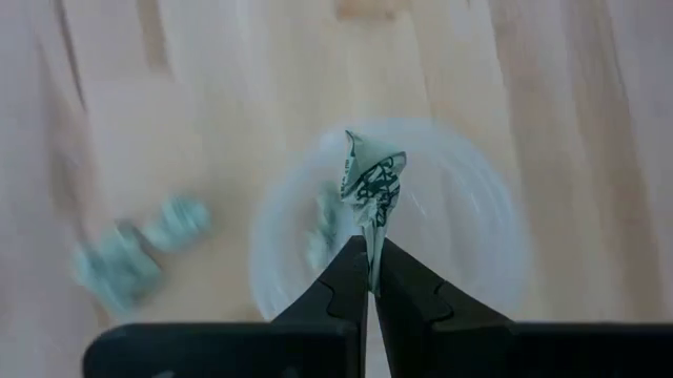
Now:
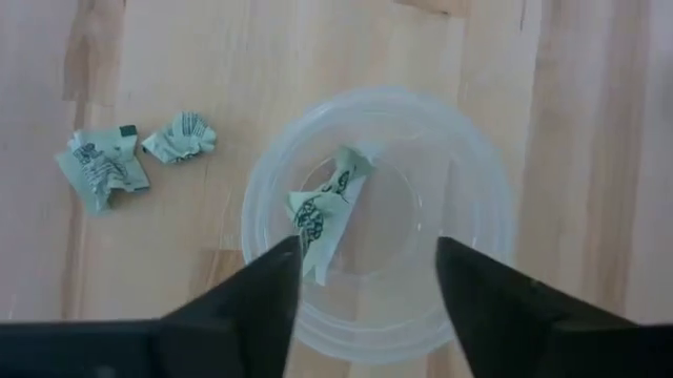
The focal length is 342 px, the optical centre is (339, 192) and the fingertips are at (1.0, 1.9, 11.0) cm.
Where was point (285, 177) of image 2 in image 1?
[286, 229]
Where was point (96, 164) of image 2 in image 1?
[109, 272]
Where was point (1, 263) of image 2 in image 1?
out of view
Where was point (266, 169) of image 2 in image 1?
[266, 230]
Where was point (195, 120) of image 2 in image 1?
[184, 203]
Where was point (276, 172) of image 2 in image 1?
[276, 230]
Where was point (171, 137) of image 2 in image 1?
[167, 224]
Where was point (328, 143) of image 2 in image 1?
[314, 184]
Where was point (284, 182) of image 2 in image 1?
[285, 233]
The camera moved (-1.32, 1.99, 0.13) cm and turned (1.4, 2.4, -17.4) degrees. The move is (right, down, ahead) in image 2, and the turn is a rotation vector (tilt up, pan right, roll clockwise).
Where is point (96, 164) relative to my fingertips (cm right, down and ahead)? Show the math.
Same point in image 1: (109, 272)
Lens distortion: small
Without the rotation = (109, 272) rotated by (-1.4, -2.4, 17.4) degrees = (72, 206)
Parallax in y = 206 - 164 = 42 px
Pixels from centre = 206 - 192 = 14 px
Depth = (focal length × move down - pixels from centre × move ahead) / parallax = (342 × 1.99 - 14 × 0.13) / 42 = (680.58 - 1.82) / 42 = 678.76 / 42 = 16.2 cm
Right of the camera ≈ -11.7 cm
Down from the camera ≈ -1.3 cm
Offset = (right, down, depth) - fingertips = (-11.7, -1.3, 16.2) - (1.0, 1.9, 11.0) = (-12.7, -3.2, 5.2) cm
Would closing now pinch that exact spot? no
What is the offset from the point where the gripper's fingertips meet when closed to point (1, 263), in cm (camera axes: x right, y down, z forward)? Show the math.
Same point in image 1: out of view, so can't triangulate
Depth by eye ≈ 16.4 cm
Right of the camera ≈ -16.4 cm
Down from the camera ≈ 3.4 cm
Offset = (right, down, depth) - fingertips = (-16.4, 3.4, 16.4) - (1.0, 1.9, 11.0) = (-17.4, 1.5, 5.4) cm
Would closing now pinch that exact spot? no
